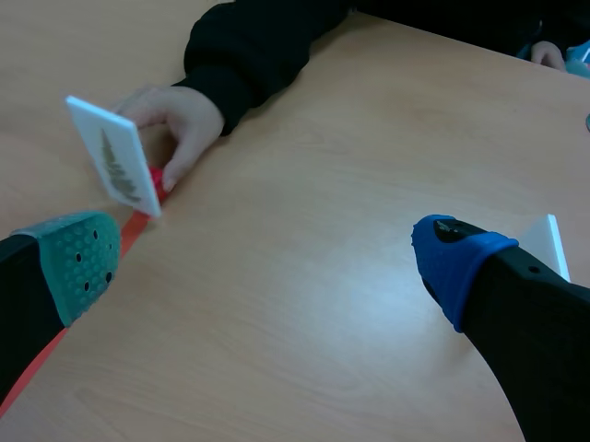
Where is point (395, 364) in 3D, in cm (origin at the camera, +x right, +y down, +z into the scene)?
(8.3, 12.8, 31.8)

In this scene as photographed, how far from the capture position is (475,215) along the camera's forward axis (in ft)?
1.312

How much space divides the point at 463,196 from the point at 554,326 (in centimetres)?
37.5

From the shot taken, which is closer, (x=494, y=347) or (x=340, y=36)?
(x=494, y=347)

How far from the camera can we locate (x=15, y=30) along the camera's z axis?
497mm

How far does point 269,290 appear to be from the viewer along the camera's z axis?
1.120 ft

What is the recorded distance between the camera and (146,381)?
0.295 m

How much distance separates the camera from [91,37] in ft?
1.642

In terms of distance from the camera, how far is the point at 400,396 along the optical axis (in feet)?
1.001

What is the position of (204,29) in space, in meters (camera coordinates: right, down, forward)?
(-0.106, -0.208, 0.392)

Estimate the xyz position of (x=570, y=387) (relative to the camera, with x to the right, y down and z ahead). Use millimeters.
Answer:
(47, 30, 62)

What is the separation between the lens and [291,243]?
36.7 centimetres

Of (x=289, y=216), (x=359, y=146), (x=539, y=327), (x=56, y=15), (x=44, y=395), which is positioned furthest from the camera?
(x=56, y=15)

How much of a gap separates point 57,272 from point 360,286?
29.1 centimetres

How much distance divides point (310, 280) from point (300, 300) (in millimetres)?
22

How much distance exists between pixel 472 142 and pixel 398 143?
97 millimetres

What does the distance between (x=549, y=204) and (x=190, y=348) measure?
419 millimetres

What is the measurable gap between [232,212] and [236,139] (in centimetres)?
10.0

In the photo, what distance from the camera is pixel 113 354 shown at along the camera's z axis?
0.994 ft

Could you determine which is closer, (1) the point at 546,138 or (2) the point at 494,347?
(2) the point at 494,347

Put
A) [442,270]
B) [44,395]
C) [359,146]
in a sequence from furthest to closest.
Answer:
1. [359,146]
2. [44,395]
3. [442,270]

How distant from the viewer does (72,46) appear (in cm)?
48.9

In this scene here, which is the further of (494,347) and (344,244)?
(344,244)
